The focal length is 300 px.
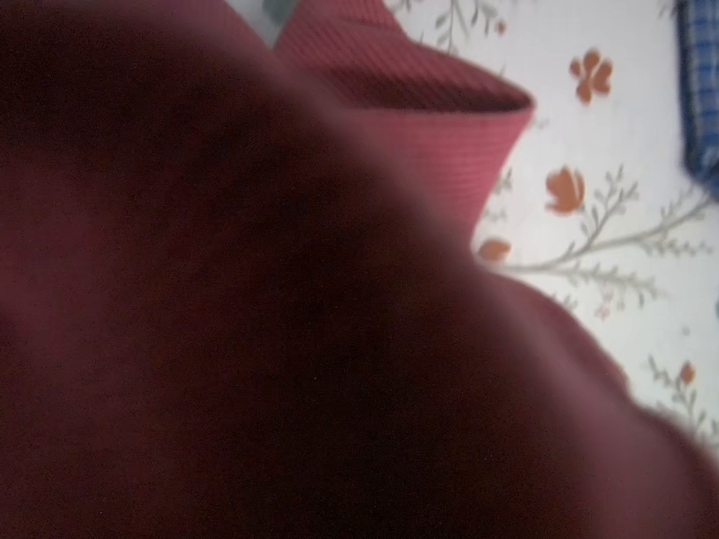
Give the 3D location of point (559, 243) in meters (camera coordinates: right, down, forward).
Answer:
(0.070, -0.009, 0.113)

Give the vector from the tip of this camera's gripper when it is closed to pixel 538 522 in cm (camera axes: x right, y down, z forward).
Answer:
(4.2, -0.5, -3.3)

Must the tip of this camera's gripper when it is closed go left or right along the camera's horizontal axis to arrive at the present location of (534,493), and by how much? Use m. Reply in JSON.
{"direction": "right", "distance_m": 0.041}

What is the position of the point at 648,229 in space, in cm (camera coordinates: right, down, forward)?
(10.3, -1.4, 11.7)

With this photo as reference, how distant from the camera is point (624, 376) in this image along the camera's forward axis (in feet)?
0.383

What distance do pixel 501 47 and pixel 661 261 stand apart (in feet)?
0.301

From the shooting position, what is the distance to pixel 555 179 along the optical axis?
0.370ft

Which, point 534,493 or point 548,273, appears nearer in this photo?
point 534,493

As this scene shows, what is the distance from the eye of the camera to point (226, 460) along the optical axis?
0.202 feet

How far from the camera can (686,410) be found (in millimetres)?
120

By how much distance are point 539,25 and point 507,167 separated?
0.158 ft

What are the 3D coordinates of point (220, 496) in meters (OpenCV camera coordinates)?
(-0.028, 0.042, 0.059)

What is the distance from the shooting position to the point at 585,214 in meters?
0.114

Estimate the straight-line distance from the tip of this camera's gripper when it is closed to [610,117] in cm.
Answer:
14.2

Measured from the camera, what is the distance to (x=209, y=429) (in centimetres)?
6.5

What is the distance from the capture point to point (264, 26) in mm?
99

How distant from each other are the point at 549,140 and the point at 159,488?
0.147m

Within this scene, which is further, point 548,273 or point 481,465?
point 548,273

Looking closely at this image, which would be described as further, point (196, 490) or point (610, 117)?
point (610, 117)

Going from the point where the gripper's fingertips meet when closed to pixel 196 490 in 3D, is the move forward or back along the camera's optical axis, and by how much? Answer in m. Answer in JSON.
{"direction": "back", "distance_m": 0.034}

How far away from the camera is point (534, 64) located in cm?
11.1

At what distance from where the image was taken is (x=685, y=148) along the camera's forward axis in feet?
0.388

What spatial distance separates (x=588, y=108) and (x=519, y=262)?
5.7cm
